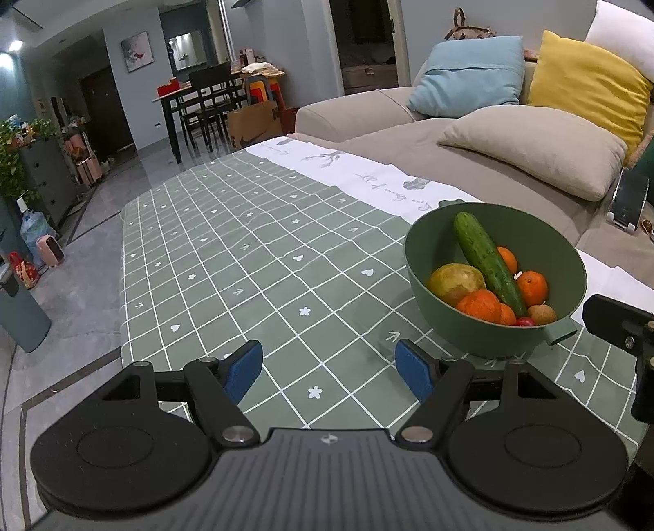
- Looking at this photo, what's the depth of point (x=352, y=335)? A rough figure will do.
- 32 cm
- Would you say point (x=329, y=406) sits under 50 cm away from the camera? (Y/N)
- Y
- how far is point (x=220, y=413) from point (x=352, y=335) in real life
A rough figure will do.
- 26 cm
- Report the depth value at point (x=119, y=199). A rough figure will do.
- 231 cm
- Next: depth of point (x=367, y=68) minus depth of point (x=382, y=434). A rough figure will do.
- 292 cm
